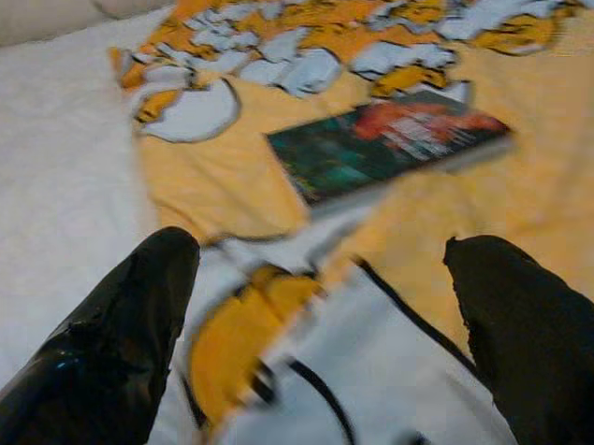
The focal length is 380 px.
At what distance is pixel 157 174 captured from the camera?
1.151ft

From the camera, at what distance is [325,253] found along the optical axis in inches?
10.19

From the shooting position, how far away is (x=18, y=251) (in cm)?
38.9

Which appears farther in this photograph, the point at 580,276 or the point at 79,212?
the point at 79,212

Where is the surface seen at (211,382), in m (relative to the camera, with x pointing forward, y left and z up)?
(0.235, 0.052, -0.099)

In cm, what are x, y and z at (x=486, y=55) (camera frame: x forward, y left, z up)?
(44.3, -22.3, 19.6)

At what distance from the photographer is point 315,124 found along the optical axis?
39.3 centimetres

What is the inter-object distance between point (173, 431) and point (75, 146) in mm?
436

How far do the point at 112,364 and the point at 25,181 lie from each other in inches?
21.25

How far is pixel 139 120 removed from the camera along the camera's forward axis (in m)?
0.468

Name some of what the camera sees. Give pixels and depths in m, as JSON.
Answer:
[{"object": "book", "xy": [390, 143], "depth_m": 0.342}]

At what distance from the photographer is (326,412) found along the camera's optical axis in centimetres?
20.2

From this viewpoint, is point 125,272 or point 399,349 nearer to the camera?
point 125,272

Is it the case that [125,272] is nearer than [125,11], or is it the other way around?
[125,272]

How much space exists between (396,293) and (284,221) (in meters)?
0.109

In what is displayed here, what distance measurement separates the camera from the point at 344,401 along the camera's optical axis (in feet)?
0.669

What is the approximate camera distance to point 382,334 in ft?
0.707

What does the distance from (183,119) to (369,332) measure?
33.7cm
